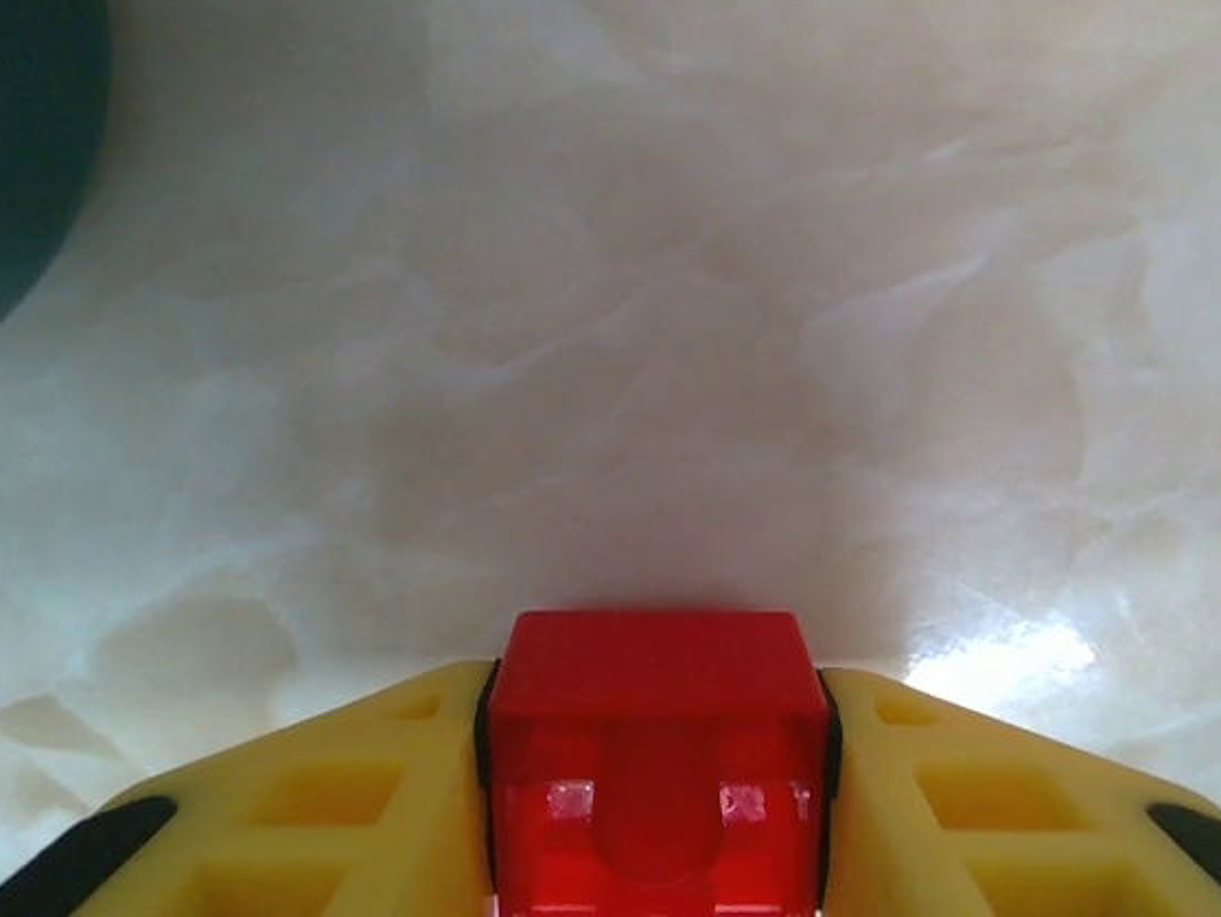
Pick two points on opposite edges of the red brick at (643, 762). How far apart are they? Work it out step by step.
Real size ~ 3.1 cm
Endpoints: (489, 762), (828, 762)
Size in the image = 828 - 489 = 339 px
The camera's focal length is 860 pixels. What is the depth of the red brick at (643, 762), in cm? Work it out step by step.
Distance from the camera = focal length * real size / size in the image = 860 * 3.1 / 339 = 7.9 cm
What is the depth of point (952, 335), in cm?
9.5
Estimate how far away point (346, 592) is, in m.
0.102
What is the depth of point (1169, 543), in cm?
10.0
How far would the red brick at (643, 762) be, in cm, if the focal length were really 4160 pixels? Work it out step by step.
Distance from the camera = focal length * real size / size in the image = 4160 * 3.1 / 339 = 38.0 cm
